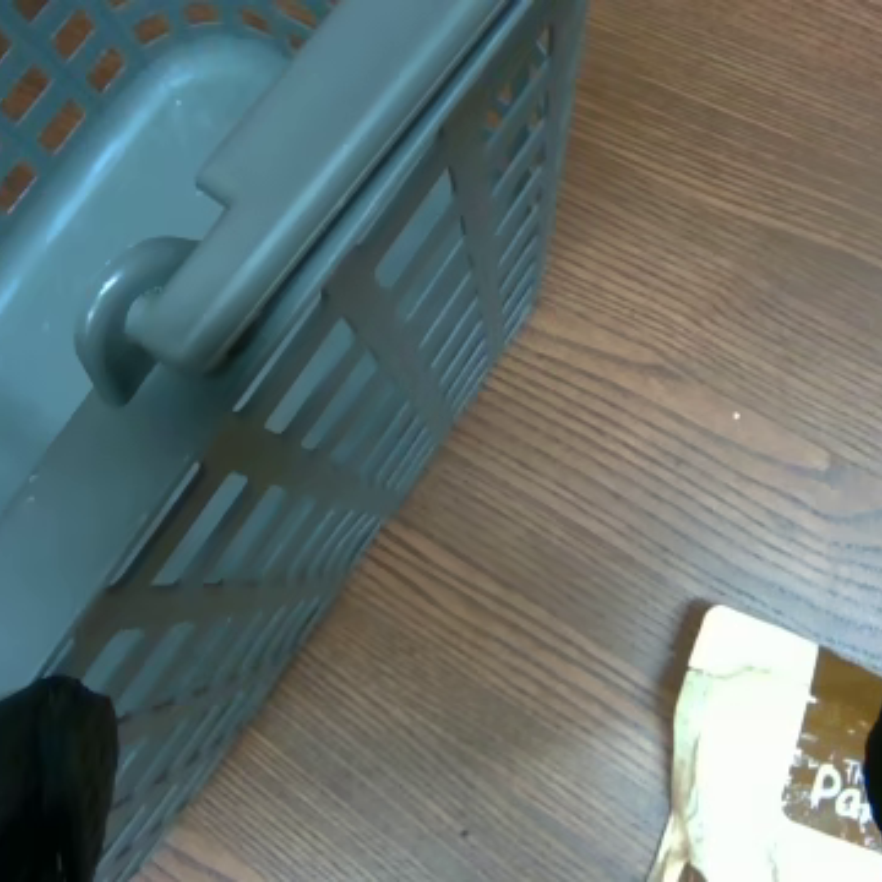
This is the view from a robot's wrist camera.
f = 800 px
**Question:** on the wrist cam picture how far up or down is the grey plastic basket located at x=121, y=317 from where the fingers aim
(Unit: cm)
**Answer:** up by 4.6

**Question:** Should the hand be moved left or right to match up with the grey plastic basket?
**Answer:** left

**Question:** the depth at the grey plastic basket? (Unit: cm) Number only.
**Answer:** 8.8

